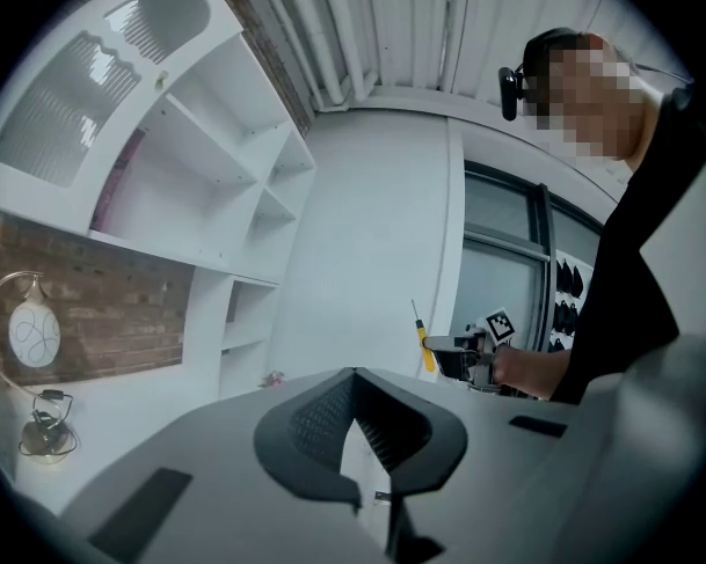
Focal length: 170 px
how much farther is the spot at [480, 176] compared to the spot at [397, 205]
[cm] Answer: ~33.0 cm.
Given the spot at [317, 183] and the screwdriver located at [421, 331], return the one closer to the camera. Answer: The screwdriver located at [421, 331].
Checking: how far is the spot at [317, 191] from my camera right now in cm? Answer: ~103.3 cm.
Give the 3D distance separating the spot at [397, 205] and the spot at [480, 176]. [cm] Answer: ~113.5 cm.
Which of these is closer to the viewer: the spot at [225, 153] or the spot at [390, 257]? Answer: The spot at [225, 153].
How far does the camera sit from the spot at [326, 357] in cm? Answer: ~88.1 cm.
Estimate how far the spot at [326, 357] lies from the screwdriver located at [421, 331] in the physical scene. [cm] Answer: ~67.4 cm.
